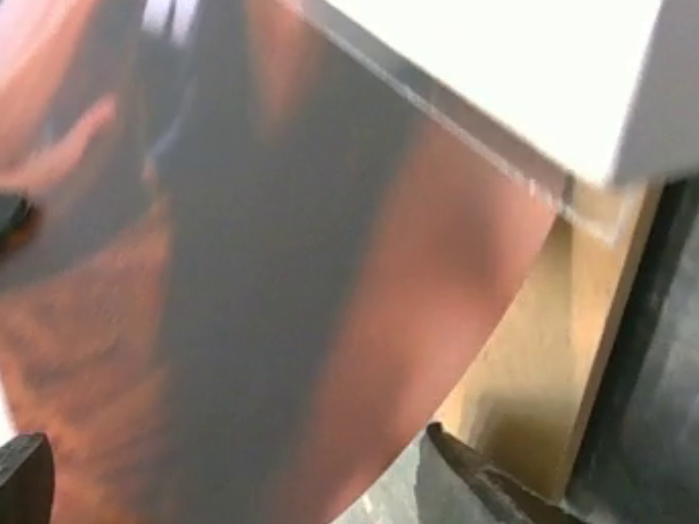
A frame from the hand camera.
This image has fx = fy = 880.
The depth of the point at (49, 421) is 17.3cm.
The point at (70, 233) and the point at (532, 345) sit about 12.7cm from each other.
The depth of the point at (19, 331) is 19.9cm.
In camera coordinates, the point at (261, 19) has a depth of 18.8cm.
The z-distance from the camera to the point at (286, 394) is 14.5cm.
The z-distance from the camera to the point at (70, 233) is 21.2cm.
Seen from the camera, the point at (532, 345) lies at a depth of 13.0cm.
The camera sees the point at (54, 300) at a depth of 19.9cm.
